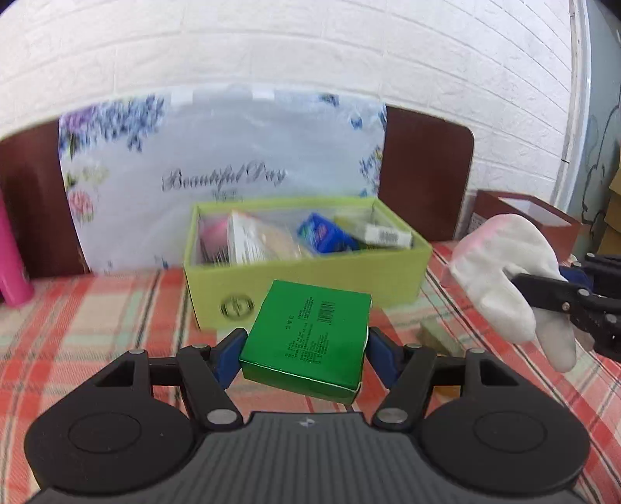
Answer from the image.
Find the depth of the flowered plastic sheet at column 217, row 174. -> 0.365 meters.
Depth comparison between the flat green box at column 310, row 337 and the small olive box at column 440, row 337: which is farther? -> The small olive box.
Work out how far the glove at column 500, row 267 is from the camera's viewpoint. -> 0.163 meters.
Checking: how far is the surface at column 460, row 326 from my camera right now? -> 0.336 meters.
Could you estimate how far the surface at column 302, row 171 is from the camera? -> 0.398 meters.
Are the camera and the checked cloth at column 96, row 310 separated by more than 0.2 meters? -> Yes.
Of the surface at column 325, row 354 and the surface at column 431, row 61, which lies nearer to the camera? -> The surface at column 325, row 354.
What is the direct line distance between the small olive box at column 440, row 337 and the glove at column 500, row 267? -> 0.154 meters.
